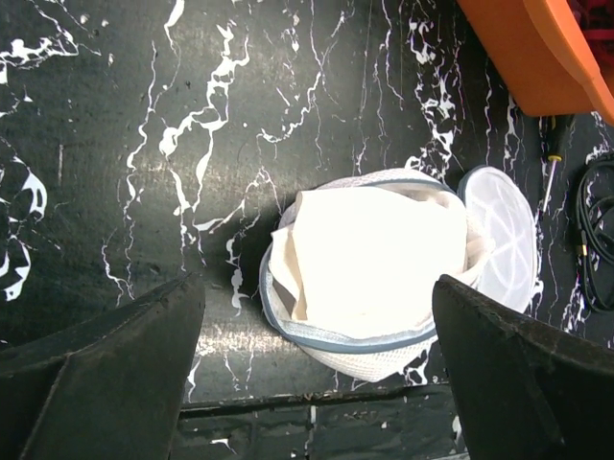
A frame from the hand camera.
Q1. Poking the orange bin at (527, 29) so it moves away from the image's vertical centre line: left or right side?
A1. left

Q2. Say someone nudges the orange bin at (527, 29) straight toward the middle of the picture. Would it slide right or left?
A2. left

